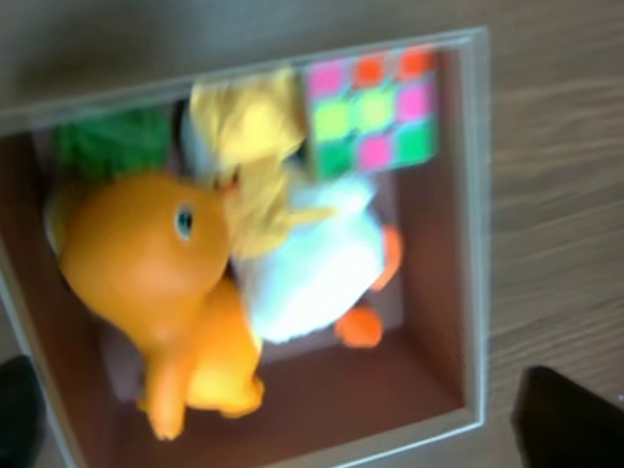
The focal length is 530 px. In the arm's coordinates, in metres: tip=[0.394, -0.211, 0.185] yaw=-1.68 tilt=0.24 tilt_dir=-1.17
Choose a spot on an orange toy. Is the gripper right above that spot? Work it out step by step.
Orange toy: pixel (145, 249)
Going straight down, the gripper lands at: (209, 163)
Offset right in the image ~ -0.027 m
Offset up in the image ~ -0.021 m
Image right, in the arm's axes = (cos(yaw), sin(yaw)) = (cos(-1.68), sin(-1.68)) = (-0.109, -0.994)
Image up, in the arm's axes = (-sin(yaw), cos(yaw)) = (0.994, -0.109)
Move = offset right * image right + offset up * image up = -0.027 * (-0.109, -0.994) + (-0.021) * (0.994, -0.109) = (-0.018, 0.029) m
New position = tip + move = (0.394, -0.211) + (-0.018, 0.029) = (0.376, -0.182) m
Distance to move = sqrt((-0.018)**2 + 0.029**2) = 0.034 m
Lined up (within 0.02 m)? 0.034 >= 0.02, so no
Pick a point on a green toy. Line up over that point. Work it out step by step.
Green toy: pixel (110, 146)
Going straight down, the gripper lands at: (209, 163)
Offset right in the image ~ -0.040 m
Offset up in the image ~ 0.010 m
Image right, in the arm's axes = (cos(yaw), sin(yaw)) = (cos(-1.68), sin(-1.68)) = (-0.109, -0.994)
Image up, in the arm's axes = (-sin(yaw), cos(yaw)) = (0.994, -0.109)
Move = offset right * image right + offset up * image up = -0.040 * (-0.109, -0.994) + 0.010 * (0.994, -0.109) = (0.014, 0.039) m
New position = tip + move = (0.394, -0.211) + (0.014, 0.039) = (0.408, -0.172) m
Distance to move = sqrt(0.014**2 + 0.039**2) = 0.041 m
Lined up before moving (within 0.02 m)? 0.041 >= 0.02, so no
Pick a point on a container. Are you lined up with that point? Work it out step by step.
Container: pixel (357, 404)
Going straight down, the gripper lands at: (209, 163)
Offset right in the image ~ 0.075 m
Offset up in the image ~ -0.137 m
Image right, in the arm's axes = (cos(yaw), sin(yaw)) = (cos(-1.68), sin(-1.68)) = (-0.109, -0.994)
Image up, in the arm's axes = (-sin(yaw), cos(yaw)) = (0.994, -0.109)
Move = offset right * image right + offset up * image up = 0.075 * (-0.109, -0.994) + (-0.137) * (0.994, -0.109) = (-0.144, -0.060) m
New position = tip + move = (0.394, -0.211) + (-0.144, -0.060) = (0.250, -0.271) m
Distance to move = sqrt((-0.144)**2 + (-0.060)**2) = 0.156 m
Lined up (within 0.02 m)? 0.156 >= 0.02, so no
